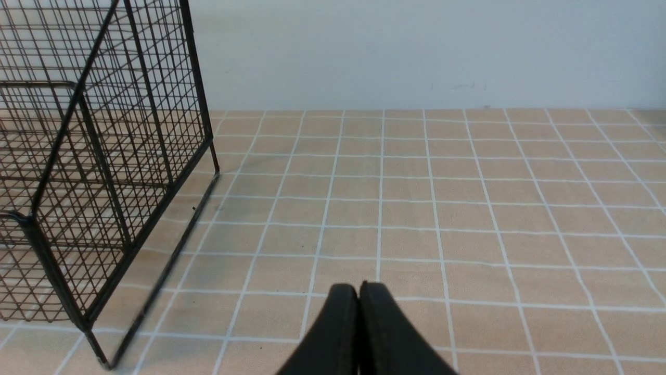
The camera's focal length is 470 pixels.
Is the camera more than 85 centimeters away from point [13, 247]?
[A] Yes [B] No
B
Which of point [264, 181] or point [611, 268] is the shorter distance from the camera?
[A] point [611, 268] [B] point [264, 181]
A
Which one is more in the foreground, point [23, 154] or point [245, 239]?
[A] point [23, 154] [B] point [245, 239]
B
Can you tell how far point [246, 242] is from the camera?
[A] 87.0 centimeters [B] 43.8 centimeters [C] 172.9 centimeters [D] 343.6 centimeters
B
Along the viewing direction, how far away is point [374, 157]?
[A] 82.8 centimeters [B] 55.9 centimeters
B
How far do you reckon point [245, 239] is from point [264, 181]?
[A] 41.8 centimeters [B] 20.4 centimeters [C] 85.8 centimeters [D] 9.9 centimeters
D
